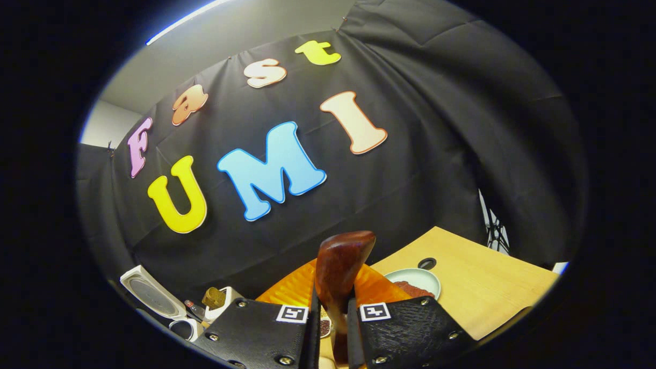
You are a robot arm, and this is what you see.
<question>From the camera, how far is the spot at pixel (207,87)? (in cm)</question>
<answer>57.4 centimeters</answer>
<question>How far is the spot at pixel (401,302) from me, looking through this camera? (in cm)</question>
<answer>5.9 centimeters</answer>
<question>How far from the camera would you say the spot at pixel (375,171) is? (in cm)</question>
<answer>60.4 centimeters</answer>
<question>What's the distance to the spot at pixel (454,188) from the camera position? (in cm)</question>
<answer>56.4 centimeters</answer>
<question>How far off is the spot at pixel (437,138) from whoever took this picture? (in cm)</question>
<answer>58.0 centimeters</answer>
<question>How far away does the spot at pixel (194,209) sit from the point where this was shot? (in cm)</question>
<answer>52.1 centimeters</answer>
